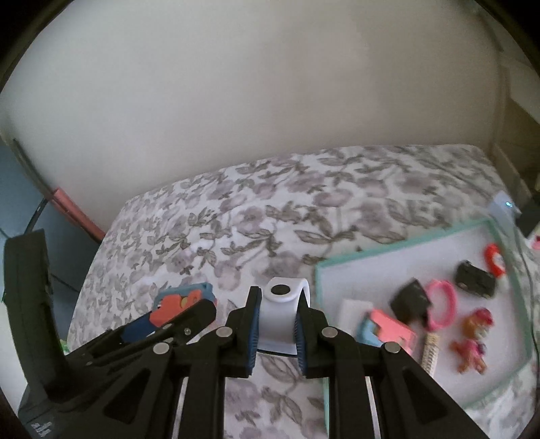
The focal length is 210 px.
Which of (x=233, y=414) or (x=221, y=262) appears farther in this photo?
(x=221, y=262)

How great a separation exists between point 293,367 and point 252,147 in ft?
1.623

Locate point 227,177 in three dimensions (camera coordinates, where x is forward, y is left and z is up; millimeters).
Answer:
(499, 117, 153)

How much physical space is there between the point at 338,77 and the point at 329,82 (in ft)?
0.072

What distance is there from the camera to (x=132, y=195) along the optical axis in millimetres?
767

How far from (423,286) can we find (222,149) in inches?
21.62

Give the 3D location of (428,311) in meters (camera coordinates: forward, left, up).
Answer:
(0.175, -0.174, -0.082)

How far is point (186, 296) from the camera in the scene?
5.95 inches

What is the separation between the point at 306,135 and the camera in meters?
0.451

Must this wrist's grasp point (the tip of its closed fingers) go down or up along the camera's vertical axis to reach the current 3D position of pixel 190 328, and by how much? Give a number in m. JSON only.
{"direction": "down", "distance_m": 0.019}

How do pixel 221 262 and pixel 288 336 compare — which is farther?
pixel 221 262

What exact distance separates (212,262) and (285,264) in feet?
0.453

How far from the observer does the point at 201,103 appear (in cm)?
41.7

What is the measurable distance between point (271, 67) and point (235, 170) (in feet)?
0.896

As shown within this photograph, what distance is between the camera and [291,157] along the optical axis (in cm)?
45.2

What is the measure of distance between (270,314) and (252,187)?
36.9 cm

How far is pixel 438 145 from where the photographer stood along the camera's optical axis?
1.164 ft

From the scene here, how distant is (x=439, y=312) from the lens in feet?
0.596

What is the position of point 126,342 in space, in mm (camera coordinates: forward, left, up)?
(125, 124, -88)

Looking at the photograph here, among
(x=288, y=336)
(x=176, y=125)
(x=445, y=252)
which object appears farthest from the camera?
(x=176, y=125)

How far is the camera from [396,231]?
0.878ft

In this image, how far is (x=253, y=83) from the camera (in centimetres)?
36.6

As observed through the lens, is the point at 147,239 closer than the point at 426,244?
No

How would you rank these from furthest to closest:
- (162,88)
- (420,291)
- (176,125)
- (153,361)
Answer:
1. (176,125)
2. (162,88)
3. (420,291)
4. (153,361)

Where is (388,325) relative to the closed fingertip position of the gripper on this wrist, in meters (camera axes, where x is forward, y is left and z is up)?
(0.044, -0.114, -0.051)

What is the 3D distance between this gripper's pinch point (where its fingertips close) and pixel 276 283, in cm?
2.0

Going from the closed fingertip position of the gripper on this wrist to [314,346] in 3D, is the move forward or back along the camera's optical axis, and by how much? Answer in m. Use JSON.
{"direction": "back", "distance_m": 0.058}
